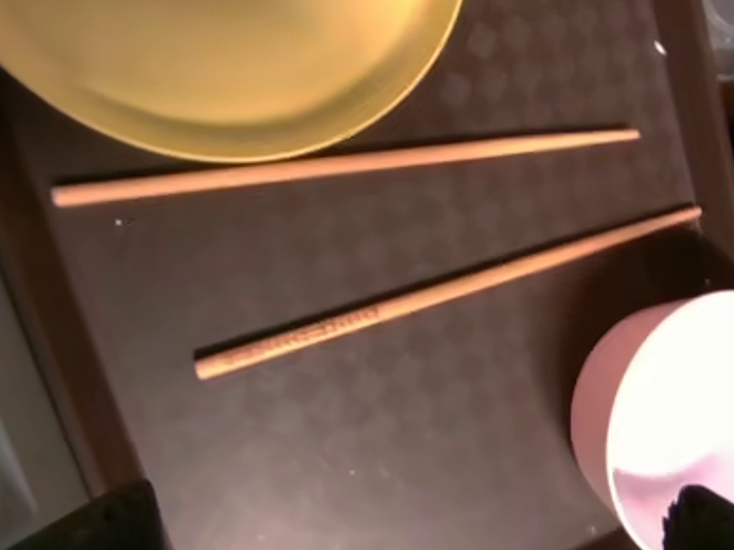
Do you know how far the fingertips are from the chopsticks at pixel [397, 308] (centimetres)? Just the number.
16.2
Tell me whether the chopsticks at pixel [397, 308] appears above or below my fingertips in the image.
above
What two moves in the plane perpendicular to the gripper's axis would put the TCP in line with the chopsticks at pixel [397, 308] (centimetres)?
left: 0.7, then down: 4.3
